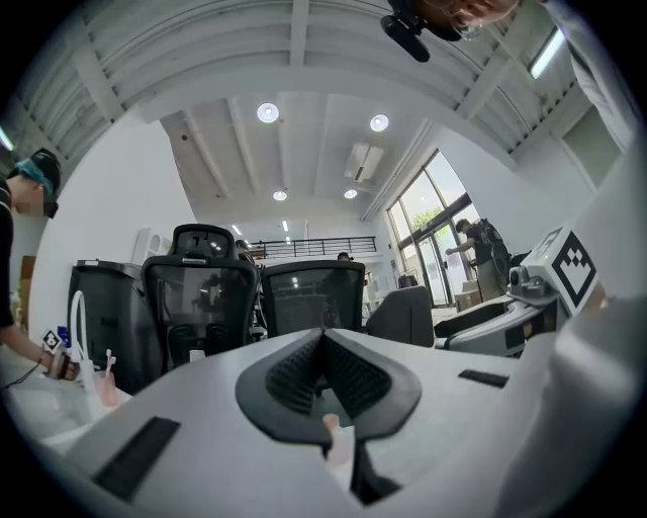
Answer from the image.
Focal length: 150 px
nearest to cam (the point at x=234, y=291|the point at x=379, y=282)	the point at x=234, y=291
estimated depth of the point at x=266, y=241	621 cm
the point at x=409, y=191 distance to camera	492 cm
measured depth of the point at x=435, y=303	420 cm
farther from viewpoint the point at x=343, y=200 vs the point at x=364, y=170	the point at x=343, y=200
